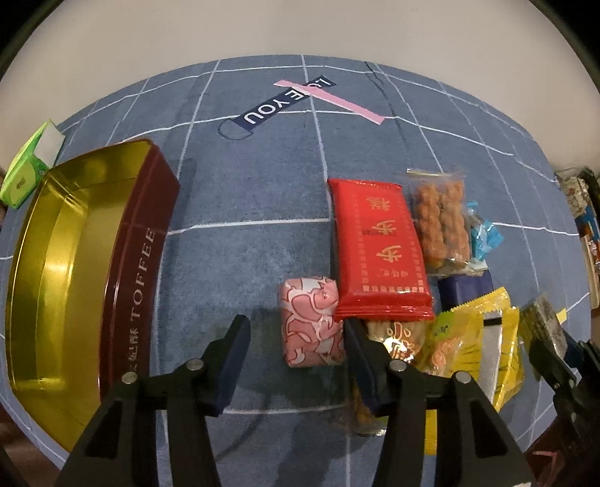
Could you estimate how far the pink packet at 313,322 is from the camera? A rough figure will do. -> 12cm
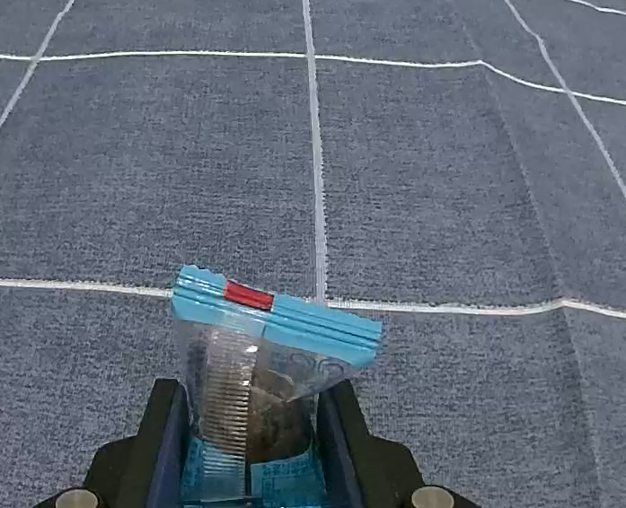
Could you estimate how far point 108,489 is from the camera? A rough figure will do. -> 8cm
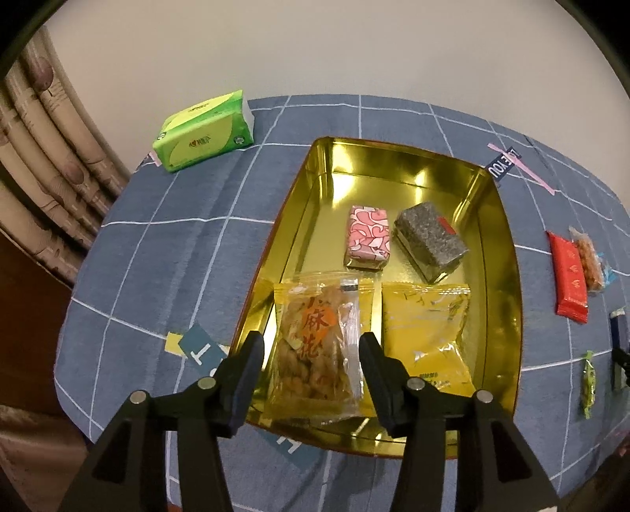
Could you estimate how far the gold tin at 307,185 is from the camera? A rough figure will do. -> 20cm
